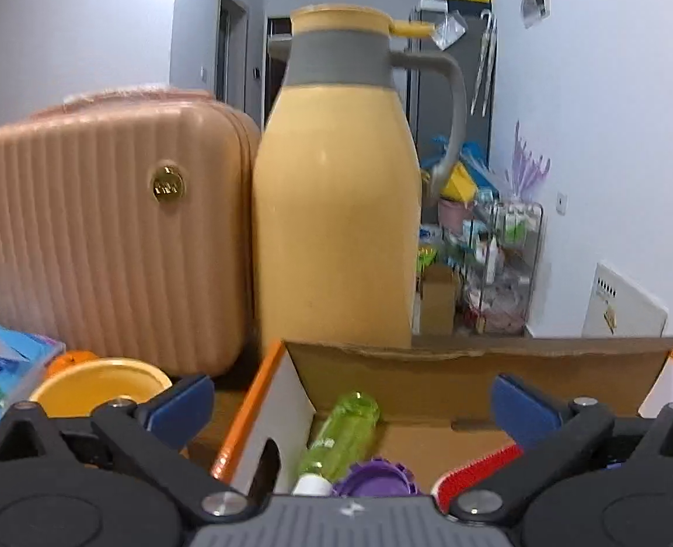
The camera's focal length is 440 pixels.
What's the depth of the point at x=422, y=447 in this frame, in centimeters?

30 centimeters

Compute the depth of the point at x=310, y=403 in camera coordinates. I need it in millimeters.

324 millimeters

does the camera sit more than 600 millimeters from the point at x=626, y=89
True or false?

True

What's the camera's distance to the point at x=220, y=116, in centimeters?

31 centimeters

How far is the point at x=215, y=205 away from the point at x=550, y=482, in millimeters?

287 millimeters

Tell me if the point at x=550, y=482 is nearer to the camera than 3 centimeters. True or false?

False

